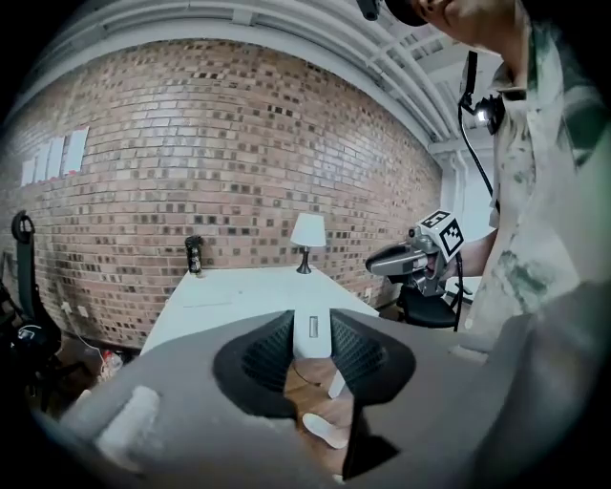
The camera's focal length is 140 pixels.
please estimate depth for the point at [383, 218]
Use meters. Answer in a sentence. The estimated depth of the point at [383, 218] from the camera is 1.311 meters.
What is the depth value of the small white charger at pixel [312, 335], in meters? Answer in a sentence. The estimated depth of the small white charger at pixel [312, 335] from the camera is 0.096 meters.
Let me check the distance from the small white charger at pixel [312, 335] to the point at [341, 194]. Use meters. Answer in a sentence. The straight-line distance between the small white charger at pixel [312, 335] and the point at [341, 194] is 1.067 meters.
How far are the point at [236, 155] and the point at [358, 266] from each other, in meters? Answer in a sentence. In the real scene, the point at [236, 155] and the point at [358, 266] are separated by 1.281 meters, point to point.
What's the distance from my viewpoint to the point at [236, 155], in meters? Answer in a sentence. In this image, the depth of the point at [236, 155] is roughly 0.687 meters.
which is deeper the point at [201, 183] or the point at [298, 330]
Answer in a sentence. Of the point at [201, 183] and the point at [298, 330], the more remote from the camera is the point at [201, 183].
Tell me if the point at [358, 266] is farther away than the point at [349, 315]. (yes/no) yes
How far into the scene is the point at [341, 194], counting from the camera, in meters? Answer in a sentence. The point at [341, 194] is at a depth of 1.039 meters.
